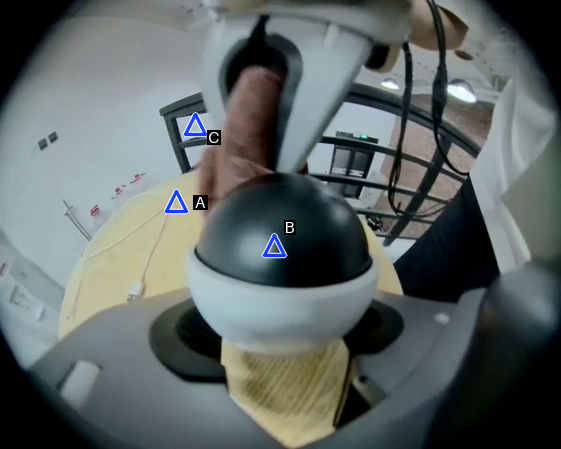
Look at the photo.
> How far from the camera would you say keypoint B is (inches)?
1.9 inches
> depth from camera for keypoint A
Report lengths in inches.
7.8 inches
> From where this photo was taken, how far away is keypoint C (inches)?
63.1 inches
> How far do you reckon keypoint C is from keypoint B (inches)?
100.3 inches
